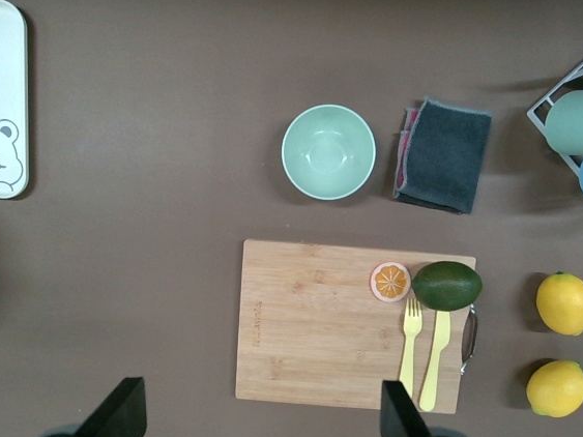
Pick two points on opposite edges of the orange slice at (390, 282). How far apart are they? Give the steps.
Real span ≈ 5.7 cm
Opposite edges: (390, 262), (390, 301)
Apparent span = 301 - 262 = 39 px
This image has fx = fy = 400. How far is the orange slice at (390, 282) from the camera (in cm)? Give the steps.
Depth = focal length × real span / apparent span = 400 × 5.7 / 39 = 58.5 cm
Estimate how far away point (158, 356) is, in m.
0.605
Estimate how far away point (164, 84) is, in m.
0.562
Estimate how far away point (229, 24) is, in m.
0.551
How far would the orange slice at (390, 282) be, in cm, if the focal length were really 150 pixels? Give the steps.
Depth = focal length × real span / apparent span = 150 × 5.7 / 39 = 21.9 cm
